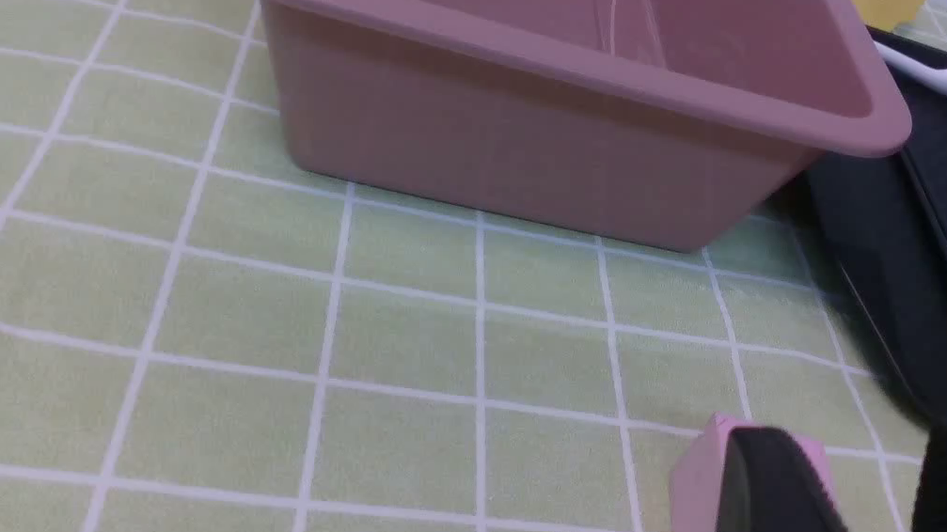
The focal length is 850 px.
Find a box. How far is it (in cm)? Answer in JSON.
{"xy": [525, 136], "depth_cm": 27.5}
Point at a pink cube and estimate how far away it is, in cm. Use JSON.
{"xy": [700, 502], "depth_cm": 24.2}
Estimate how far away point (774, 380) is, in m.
0.309
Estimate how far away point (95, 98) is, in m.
0.292
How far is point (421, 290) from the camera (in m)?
0.283
